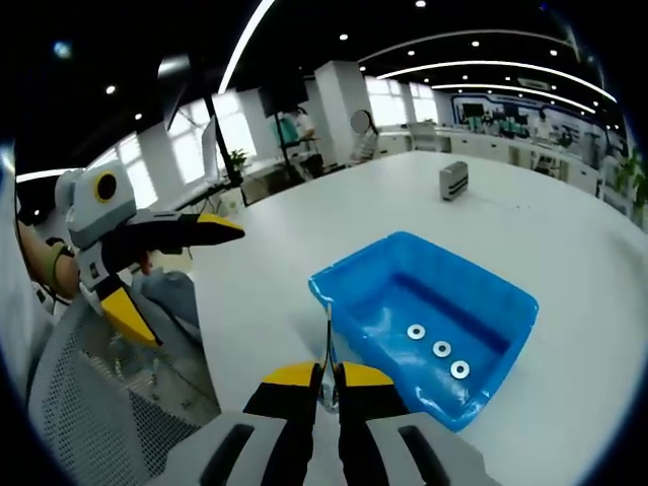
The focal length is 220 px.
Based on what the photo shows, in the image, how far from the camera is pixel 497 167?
23.31 inches

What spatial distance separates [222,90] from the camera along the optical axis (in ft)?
10.00

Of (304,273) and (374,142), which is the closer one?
(304,273)

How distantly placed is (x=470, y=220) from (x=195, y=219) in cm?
40.3

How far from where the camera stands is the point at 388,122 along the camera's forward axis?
188.50 inches

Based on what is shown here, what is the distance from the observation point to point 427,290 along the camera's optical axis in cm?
20.1

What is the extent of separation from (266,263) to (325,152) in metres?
4.74

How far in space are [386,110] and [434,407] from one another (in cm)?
602.3

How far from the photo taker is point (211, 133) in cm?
64.4

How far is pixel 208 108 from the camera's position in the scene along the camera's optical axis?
657mm

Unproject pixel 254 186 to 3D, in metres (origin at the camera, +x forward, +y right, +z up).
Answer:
(3.096, -1.069, 0.883)

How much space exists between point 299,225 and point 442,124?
7.19 m

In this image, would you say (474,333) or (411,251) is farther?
(411,251)

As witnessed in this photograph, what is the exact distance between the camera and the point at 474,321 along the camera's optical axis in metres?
0.15

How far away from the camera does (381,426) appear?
1.73 inches

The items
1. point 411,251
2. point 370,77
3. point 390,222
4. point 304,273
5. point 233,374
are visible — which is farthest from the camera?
point 370,77

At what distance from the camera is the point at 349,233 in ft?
1.18

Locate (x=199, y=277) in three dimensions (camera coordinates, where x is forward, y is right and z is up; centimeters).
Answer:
(35.2, -23.5, -6.1)

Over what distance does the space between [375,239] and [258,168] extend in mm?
2039

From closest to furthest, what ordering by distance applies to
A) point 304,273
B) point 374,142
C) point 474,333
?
1. point 474,333
2. point 304,273
3. point 374,142

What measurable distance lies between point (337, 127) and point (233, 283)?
4.34 metres

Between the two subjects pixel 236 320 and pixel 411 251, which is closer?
pixel 411 251

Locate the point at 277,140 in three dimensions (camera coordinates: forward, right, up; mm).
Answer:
(1845, -441, 981)
